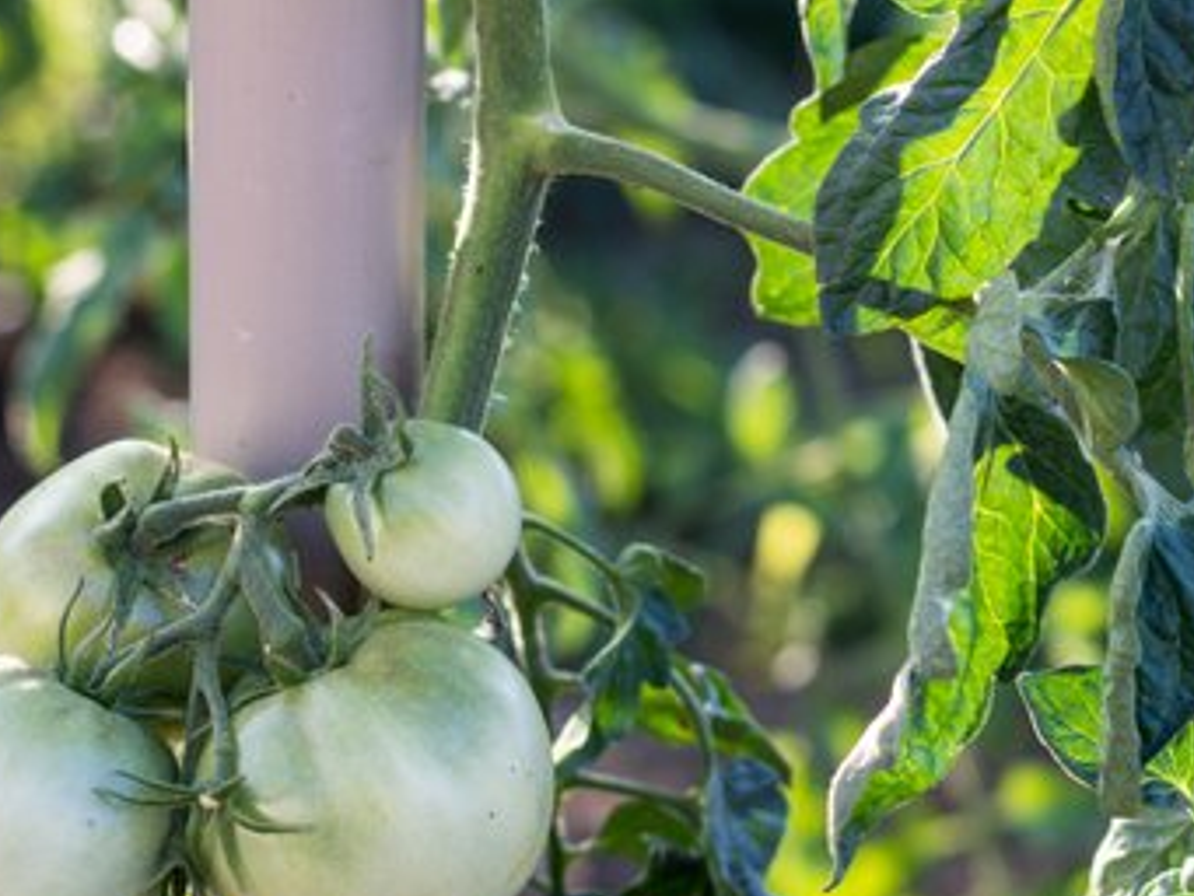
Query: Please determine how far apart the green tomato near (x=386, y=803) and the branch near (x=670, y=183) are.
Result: 152 millimeters
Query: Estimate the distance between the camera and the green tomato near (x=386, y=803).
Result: 927 millimeters
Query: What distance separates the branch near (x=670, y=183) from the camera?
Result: 1007 millimeters
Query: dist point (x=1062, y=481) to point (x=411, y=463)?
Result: 130 millimeters
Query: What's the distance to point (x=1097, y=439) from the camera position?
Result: 950 millimeters
